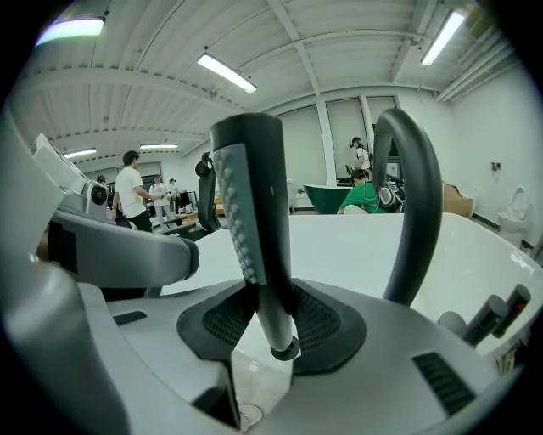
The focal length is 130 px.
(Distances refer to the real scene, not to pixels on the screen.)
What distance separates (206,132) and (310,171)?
3743mm

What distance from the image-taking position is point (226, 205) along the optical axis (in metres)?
0.062

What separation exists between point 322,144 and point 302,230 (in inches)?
117.05

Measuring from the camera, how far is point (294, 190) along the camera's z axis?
3398 mm

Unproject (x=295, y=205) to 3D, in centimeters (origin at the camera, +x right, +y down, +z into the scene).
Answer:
(58.8, -27.7, 334.3)

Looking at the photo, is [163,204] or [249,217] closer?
[249,217]

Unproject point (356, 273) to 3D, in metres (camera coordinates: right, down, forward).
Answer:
(0.232, 0.160, 0.302)

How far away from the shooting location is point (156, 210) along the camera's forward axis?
2.944 m

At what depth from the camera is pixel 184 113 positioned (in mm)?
2296

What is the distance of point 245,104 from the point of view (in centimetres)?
265.9

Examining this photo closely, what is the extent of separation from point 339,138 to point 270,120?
11.269 ft

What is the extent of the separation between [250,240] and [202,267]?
47.3cm

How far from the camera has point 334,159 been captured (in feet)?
8.922

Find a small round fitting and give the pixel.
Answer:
[245, 415]

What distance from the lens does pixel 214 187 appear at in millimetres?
950

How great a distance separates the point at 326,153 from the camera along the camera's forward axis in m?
2.671

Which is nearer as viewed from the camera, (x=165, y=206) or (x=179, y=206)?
(x=165, y=206)

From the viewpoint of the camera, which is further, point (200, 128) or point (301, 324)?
point (200, 128)
